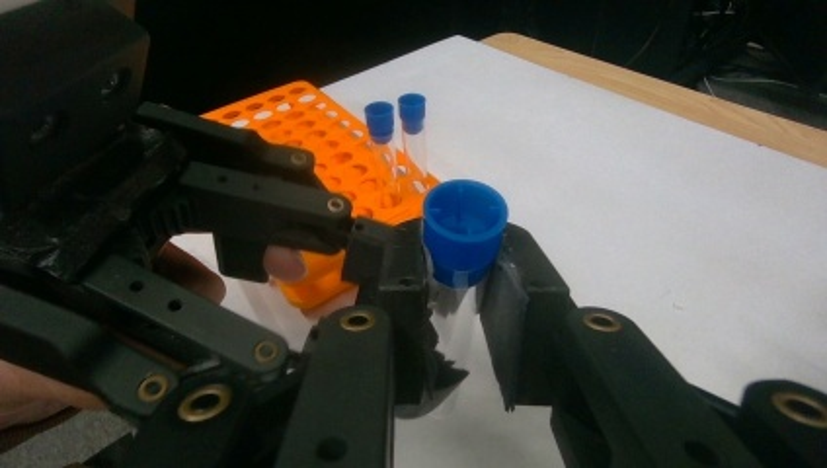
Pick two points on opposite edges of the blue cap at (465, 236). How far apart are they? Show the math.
True size ≈ 2.0 cm
Opposite edges: (465, 180), (465, 285)
Size in the image = 285 - 180 = 105 px
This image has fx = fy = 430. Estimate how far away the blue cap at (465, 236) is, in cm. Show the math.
Distance = focal length · true size / size in the image = 430 · 2.0 / 105 = 8.2 cm
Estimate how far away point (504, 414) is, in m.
0.222
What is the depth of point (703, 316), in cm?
25.1
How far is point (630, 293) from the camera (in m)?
0.268
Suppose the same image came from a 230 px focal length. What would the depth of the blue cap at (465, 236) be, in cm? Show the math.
Distance = focal length · true size / size in the image = 230 · 2.0 / 105 = 4.4 cm
